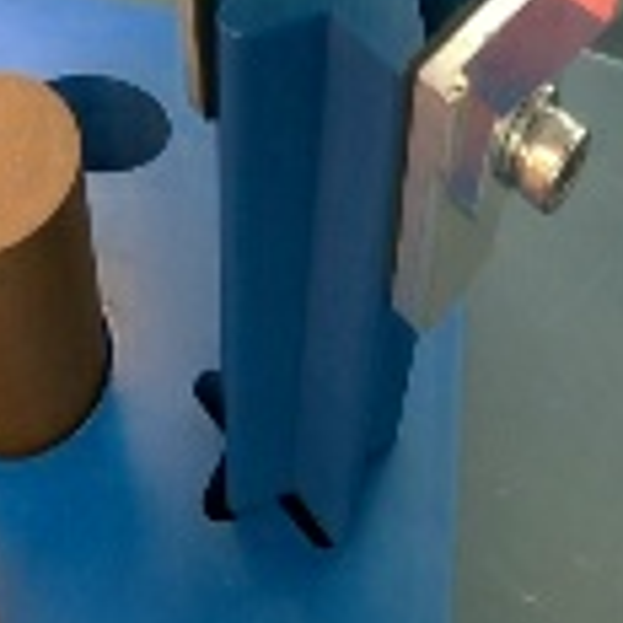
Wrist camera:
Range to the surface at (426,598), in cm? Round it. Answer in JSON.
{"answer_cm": 18}
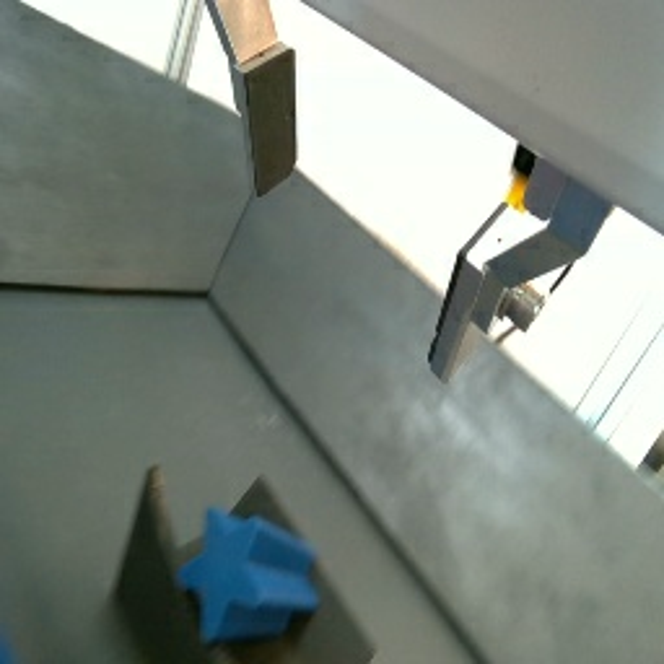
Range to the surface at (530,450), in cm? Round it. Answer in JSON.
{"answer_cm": 40}
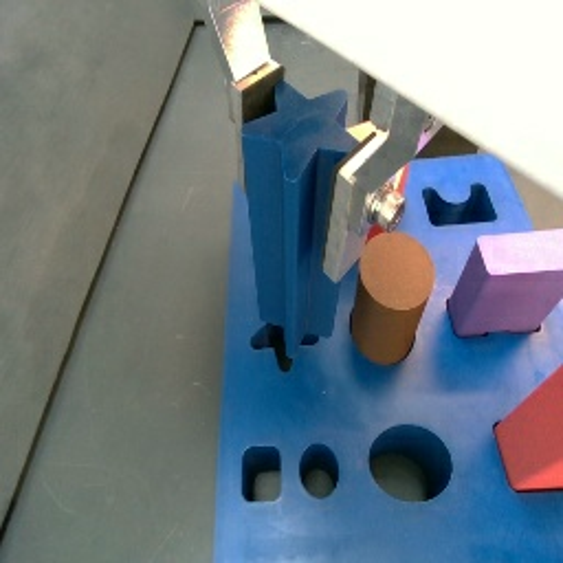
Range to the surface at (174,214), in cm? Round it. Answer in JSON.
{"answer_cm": 36}
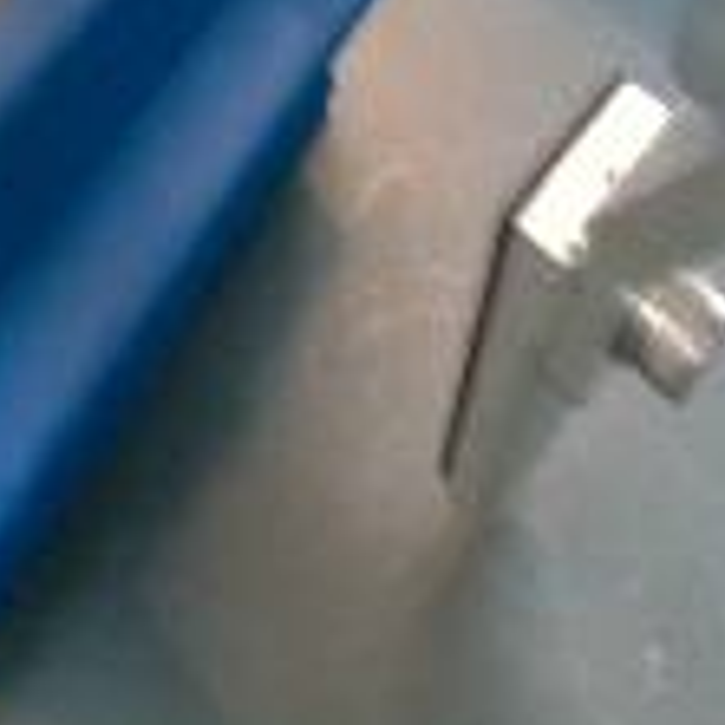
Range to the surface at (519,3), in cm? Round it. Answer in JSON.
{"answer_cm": 20}
